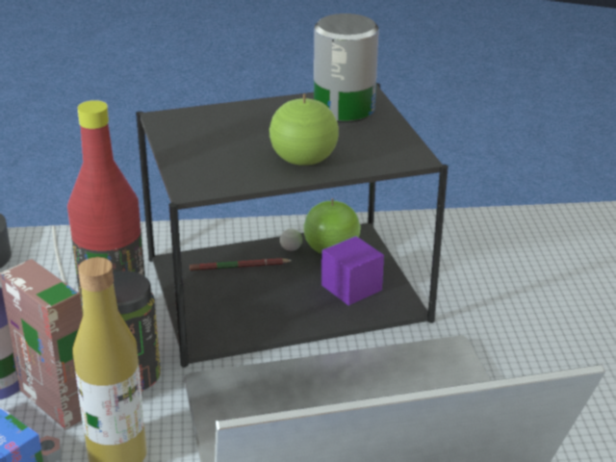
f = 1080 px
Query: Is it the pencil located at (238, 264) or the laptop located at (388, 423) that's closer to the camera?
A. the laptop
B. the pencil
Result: A
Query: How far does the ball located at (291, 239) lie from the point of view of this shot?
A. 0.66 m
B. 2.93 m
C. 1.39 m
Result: C
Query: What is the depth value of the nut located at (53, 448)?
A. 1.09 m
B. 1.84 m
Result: A
